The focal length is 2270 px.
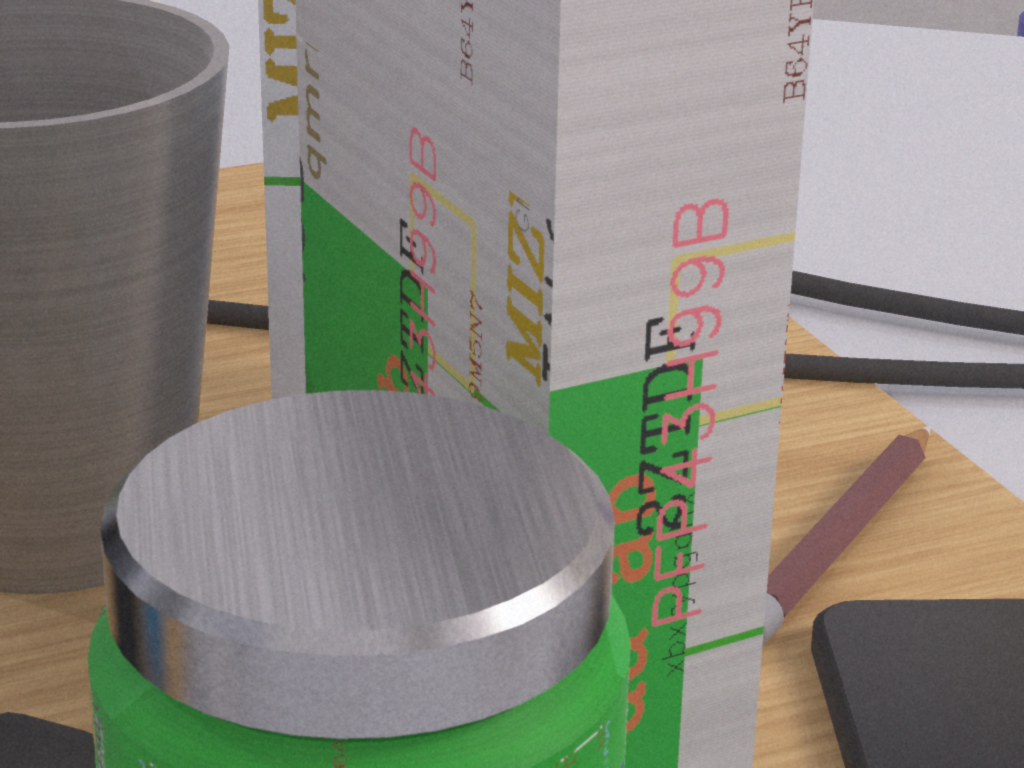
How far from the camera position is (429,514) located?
0.893 feet

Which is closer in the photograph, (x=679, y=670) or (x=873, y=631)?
(x=679, y=670)

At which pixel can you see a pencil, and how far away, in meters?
(840, 526), 0.479 meters

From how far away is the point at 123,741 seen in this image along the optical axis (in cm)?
26.6

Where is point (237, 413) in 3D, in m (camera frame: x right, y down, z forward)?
(-0.036, 0.004, 0.295)

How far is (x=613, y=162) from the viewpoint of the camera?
0.310 metres

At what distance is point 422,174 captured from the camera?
0.346 m

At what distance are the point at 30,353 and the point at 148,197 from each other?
0.038 metres

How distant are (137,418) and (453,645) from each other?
0.214 m

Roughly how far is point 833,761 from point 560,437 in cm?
12.4

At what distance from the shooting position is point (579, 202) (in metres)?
0.310

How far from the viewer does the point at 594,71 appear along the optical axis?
303mm

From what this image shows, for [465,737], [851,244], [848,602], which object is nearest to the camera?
[465,737]

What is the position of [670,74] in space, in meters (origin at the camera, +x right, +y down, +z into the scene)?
(0.022, -0.042, 0.309)

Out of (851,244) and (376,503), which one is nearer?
(376,503)

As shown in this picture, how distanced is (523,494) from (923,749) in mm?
160

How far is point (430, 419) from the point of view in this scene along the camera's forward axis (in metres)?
0.294

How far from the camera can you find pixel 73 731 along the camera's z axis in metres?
0.368
